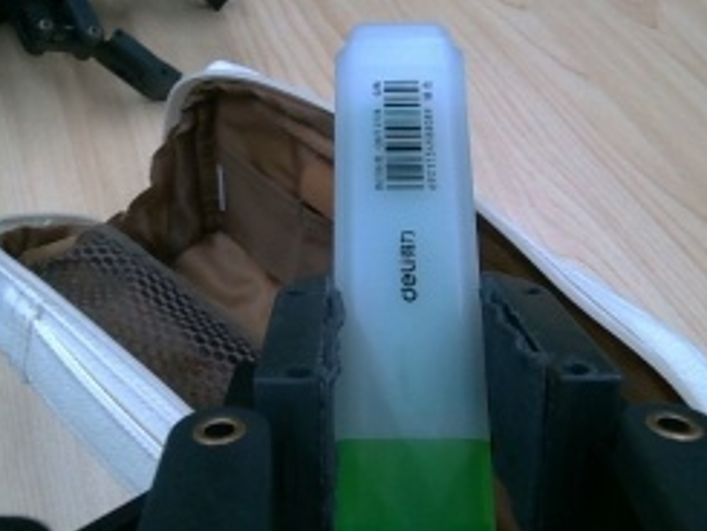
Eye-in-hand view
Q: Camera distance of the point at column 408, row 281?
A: 9.1 cm.
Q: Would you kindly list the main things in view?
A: In view are a translucent and green case with a barcode, black gripper jaws, an open white pouch with a brown lining, a wood-grain surface and some black equipment at the top left.
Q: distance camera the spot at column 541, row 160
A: 31.5 cm.
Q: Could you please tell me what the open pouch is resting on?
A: The open pouch is resting on a light wood-grain surface.
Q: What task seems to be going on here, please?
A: Moving a held item into or out of an open pouch.
